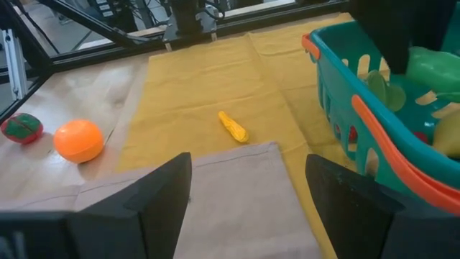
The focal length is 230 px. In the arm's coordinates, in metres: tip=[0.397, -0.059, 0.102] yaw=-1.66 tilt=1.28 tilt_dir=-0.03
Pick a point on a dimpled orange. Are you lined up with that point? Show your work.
Dimpled orange: at (79, 137)
Spot straight below the gripper: below the picture
Error right in the picture ≈ -0.205 m
Error up in the picture ≈ 0.138 m
Picture right, in the arm's axes = (cos(yaw), sin(yaw)) = (cos(-1.66), sin(-1.66)) = (-0.089, -0.996)
Picture up, in the arm's axes = (-sin(yaw), cos(yaw)) = (0.996, -0.089)
Move = error right · picture right + error up · picture up = -0.205 · (-0.089, -0.996) + 0.138 · (0.996, -0.089) = (0.156, 0.192) m
New position = tip + move = (0.397, -0.059) + (0.156, 0.192) = (0.553, 0.133) m
Length of the move = √(0.156² + 0.192²) = 0.247 m
Lined up (within 0.02 m)? 0.247 ≥ 0.02, so no
